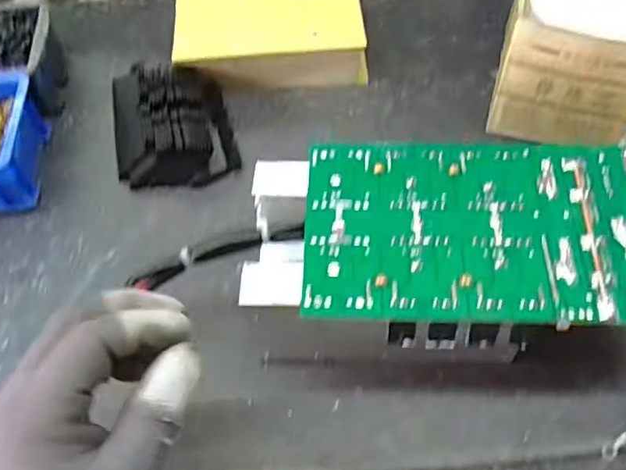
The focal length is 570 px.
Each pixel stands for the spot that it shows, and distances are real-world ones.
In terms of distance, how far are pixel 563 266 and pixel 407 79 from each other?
0.917 feet

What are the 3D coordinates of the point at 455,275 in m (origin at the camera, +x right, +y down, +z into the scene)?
(0.080, 0.023, 0.318)

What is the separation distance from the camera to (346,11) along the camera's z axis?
0.537m

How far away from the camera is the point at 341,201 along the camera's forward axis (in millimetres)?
352

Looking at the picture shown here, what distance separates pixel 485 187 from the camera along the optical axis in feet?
1.159

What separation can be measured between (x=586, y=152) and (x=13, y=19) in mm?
489

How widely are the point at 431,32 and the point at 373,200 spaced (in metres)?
0.309

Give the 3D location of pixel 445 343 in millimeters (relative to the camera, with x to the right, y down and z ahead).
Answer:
(76, 62, 324)

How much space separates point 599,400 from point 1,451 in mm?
335

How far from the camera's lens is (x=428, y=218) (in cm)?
34.1

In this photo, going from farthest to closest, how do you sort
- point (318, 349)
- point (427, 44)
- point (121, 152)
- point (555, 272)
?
1. point (427, 44)
2. point (121, 152)
3. point (318, 349)
4. point (555, 272)

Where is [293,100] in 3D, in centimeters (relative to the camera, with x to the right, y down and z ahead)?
(-1.8, -12.3, 53.1)

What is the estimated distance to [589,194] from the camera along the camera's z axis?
13.68 inches

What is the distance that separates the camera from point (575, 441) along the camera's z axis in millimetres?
345

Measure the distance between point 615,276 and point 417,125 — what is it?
0.239 metres

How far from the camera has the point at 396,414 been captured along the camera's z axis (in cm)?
36.1

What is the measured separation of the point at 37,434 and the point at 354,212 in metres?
0.203

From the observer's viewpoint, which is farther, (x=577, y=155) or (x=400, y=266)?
(x=577, y=155)

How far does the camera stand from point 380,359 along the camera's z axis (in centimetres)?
37.7

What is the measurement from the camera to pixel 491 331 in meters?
0.320

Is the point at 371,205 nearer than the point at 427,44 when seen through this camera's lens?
Yes

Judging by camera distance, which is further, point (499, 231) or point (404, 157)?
point (404, 157)

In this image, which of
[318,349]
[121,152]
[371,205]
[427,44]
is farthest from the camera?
[427,44]
